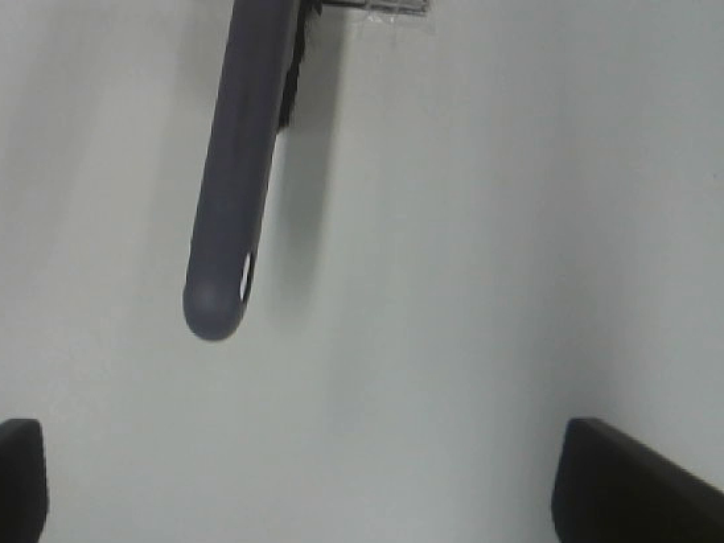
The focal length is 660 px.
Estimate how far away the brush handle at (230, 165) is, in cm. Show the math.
True size ≈ 2.8 cm
Opposite edges: (205, 161), (269, 173)
Size in the image = sqrt((269 - 205)^2 + (173 - 161)^2) = 65 px
Depth = focal length * true size / size in the image = 660 * 2.8 / 65 = 28.4 cm
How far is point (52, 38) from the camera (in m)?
0.413
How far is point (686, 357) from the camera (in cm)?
41.5
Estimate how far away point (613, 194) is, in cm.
42.2
